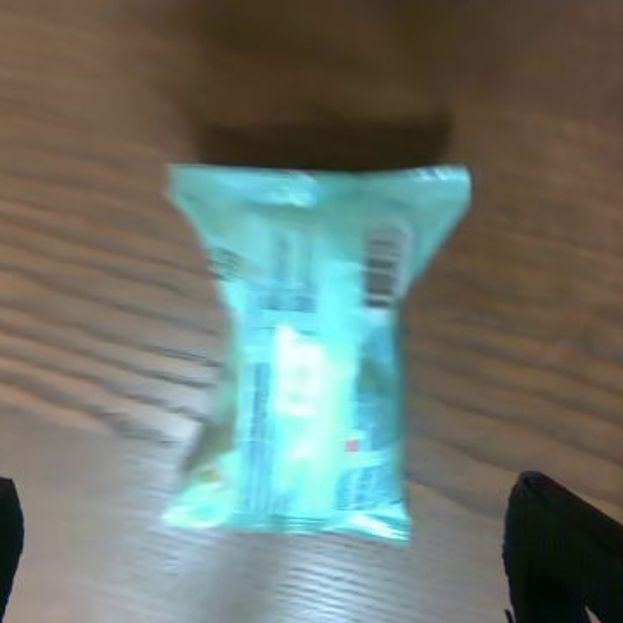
How far does the hand have to reach forward to get level with the green wipes packet at (324, 241)?
A) 8.0 cm
B) 11.7 cm
A
Are you pointing at the green wipes packet at (324, 241) closely enough that the miss is under 2 cm?
A) Yes
B) No
B
